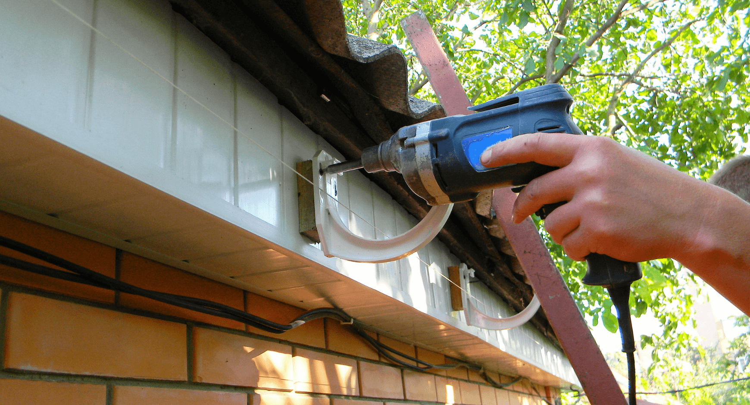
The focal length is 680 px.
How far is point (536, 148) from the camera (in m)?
0.542
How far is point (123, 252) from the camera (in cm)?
74.5
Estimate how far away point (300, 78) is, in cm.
85.9
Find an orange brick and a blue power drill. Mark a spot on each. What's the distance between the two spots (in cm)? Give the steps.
Orange brick: pixel (92, 341), depth ~ 68.6 cm
Blue power drill: pixel (461, 167), depth ~ 64.2 cm
Offset across the image ~ 40.8 cm
Depth offset = 68.6 - 64.2 = 4.4 cm
Total distance = sqrt(offset across the image**2 + depth offset**2) = sqrt(40.8**2 + 4.4**2) = 41.0 cm
